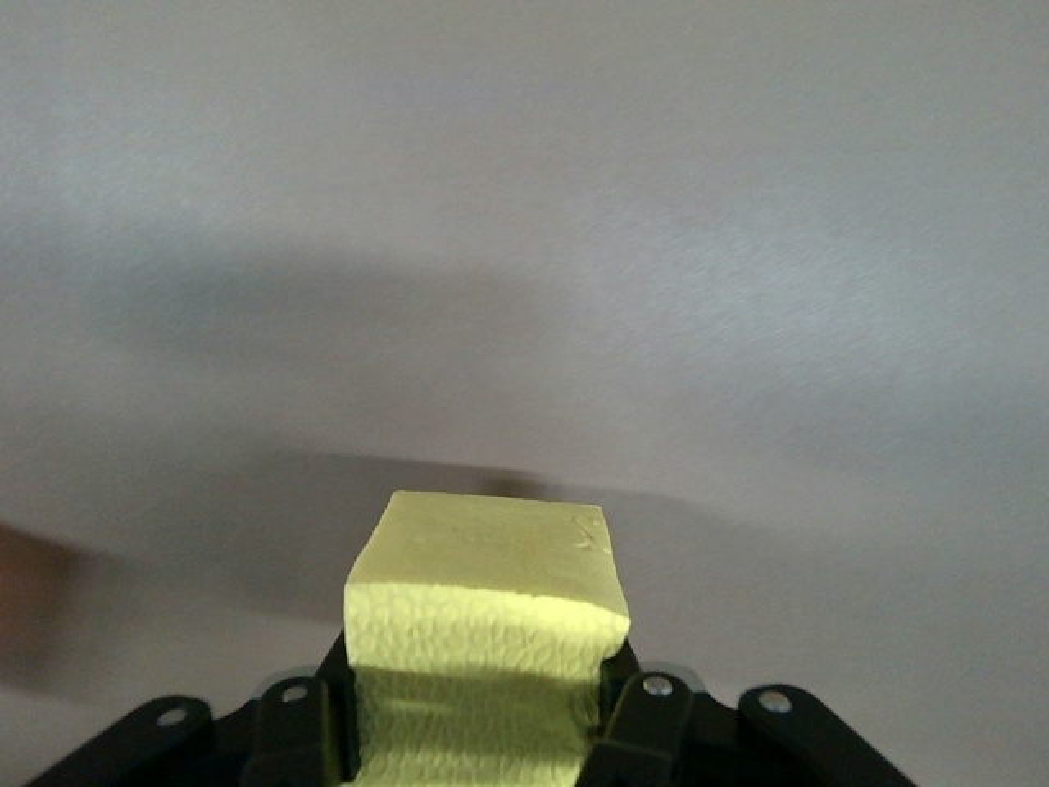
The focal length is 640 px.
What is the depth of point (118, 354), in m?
0.21
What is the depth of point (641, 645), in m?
0.23
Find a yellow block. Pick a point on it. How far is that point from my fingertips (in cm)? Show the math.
Where the fingertips would meet: at (486, 627), depth ≈ 16.4 cm
Yellow block: at (485, 605), depth ≈ 11.8 cm
Ahead = object depth − fingertip depth = 11.8 − 16.4 = -4.6 cm
Right of the fingertips ≈ 0.3 cm
Down from the fingertips ≈ -2.1 cm
Distance = √(ahead² + right² + down²) = √((-4.6)² + 0.3² + (-2.1)²) = 5.1 cm
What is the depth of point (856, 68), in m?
0.20
